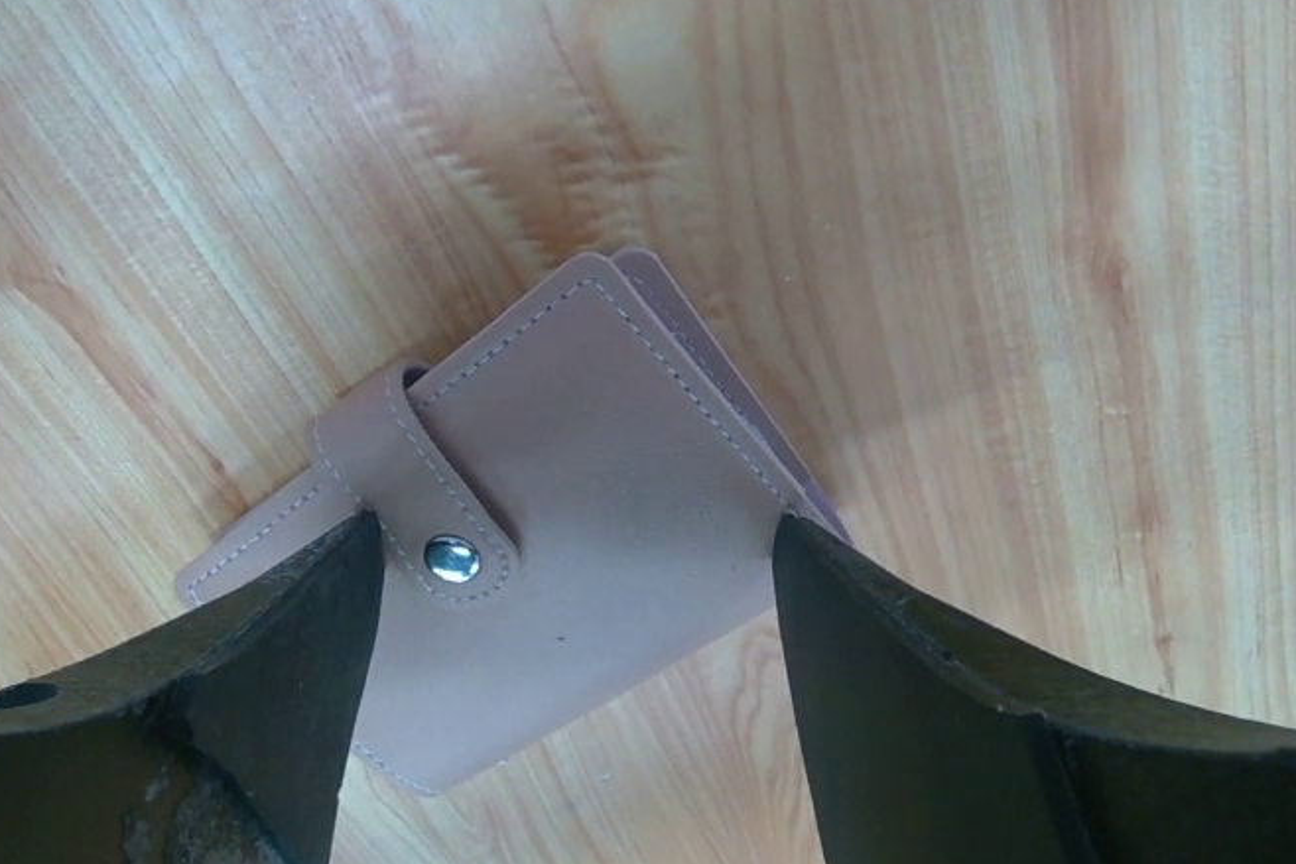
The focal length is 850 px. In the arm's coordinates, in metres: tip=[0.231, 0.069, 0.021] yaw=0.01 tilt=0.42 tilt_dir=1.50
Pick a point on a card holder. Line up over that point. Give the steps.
Card holder: at (583, 526)
Going straight down, the gripper lands at: (578, 534)
Error right in the image ≈ 0.001 m
Error up in the image ≈ 0.003 m
Image right, in the arm's axes = (cos(yaw), sin(yaw)) = (cos(0.01), sin(0.01)) = (1.000, 0.010)
Image up, in the arm's axes = (-sin(yaw), cos(yaw)) = (-0.010, 1.000)
Move = error right · image right + error up · image up = 0.001 · (1.000, 0.010) + 0.003 · (-0.010, 1.000) = (0.001, 0.003) m
New position = tip + move = (0.231, 0.069) + (0.001, 0.003) = (0.232, 0.072) m
Distance to move = √(0.001² + 0.003²) = 0.003 m
Lined up to begin with (within 0.02 m)? 0.003 < 0.02, so yes
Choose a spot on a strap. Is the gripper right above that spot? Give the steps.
Strap: at (387, 447)
Going straight down, the gripper lands at: (578, 534)
Error right in the image ≈ -0.030 m
Error up in the image ≈ 0.019 m
Image right, in the arm's axes = (cos(yaw), sin(yaw)) = (cos(0.01), sin(0.01)) = (1.000, 0.010)
Image up, in the arm's axes = (-sin(yaw), cos(yaw)) = (-0.010, 1.000)
Move = error right · image right + error up · image up = -0.030 · (1.000, 0.010) + 0.019 · (-0.010, 1.000) = (-0.030, 0.019) m
New position = tip + move = (0.231, 0.069) + (-0.030, 0.019) = (0.201, 0.088) m
Distance to move = √((-0.030)² + 0.019²) = 0.036 m
Lined up (within 0.02 m)? 0.036 ≥ 0.02, so no
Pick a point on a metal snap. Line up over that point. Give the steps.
Metal snap: at (452, 559)
Going straight down, the gripper lands at: (578, 534)
Error right in the image ≈ -0.021 m
Error up in the image ≈ 0.000 m
Image right, in the arm's axes = (cos(yaw), sin(yaw)) = (cos(0.01), sin(0.01)) = (1.000, 0.010)
Image up, in the arm's axes = (-sin(yaw), cos(yaw)) = (-0.010, 1.000)
Move = error right · image right + error up · image up = -0.021 · (1.000, 0.010) + 0.000 · (-0.010, 1.000) = (-0.021, 0.000) m
New position = tip + move = (0.231, 0.069) + (-0.021, 0.000) = (0.210, 0.069) m
Distance to move = √((-0.021)² + 0.000²) = 0.021 m
Lined up to begin with (within 0.02 m)? 0.021 ≥ 0.02, so no
